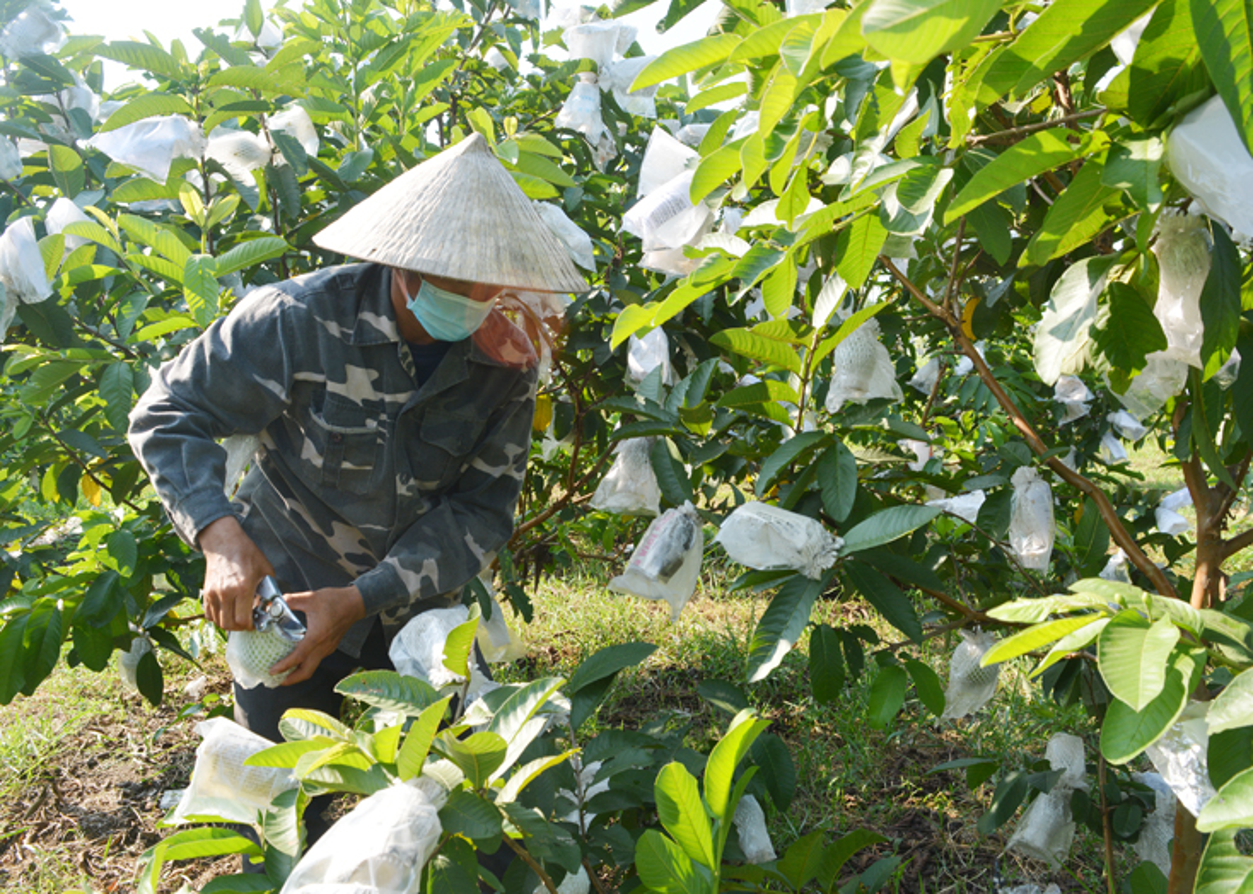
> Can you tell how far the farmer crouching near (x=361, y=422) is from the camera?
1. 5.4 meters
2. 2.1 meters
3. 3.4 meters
2
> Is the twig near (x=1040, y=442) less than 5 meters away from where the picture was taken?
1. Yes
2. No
1
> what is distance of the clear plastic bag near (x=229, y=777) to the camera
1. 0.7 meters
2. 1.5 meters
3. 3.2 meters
2
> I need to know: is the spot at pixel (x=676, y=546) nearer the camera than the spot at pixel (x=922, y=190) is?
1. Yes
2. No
2
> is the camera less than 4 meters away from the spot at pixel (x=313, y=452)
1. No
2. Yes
2
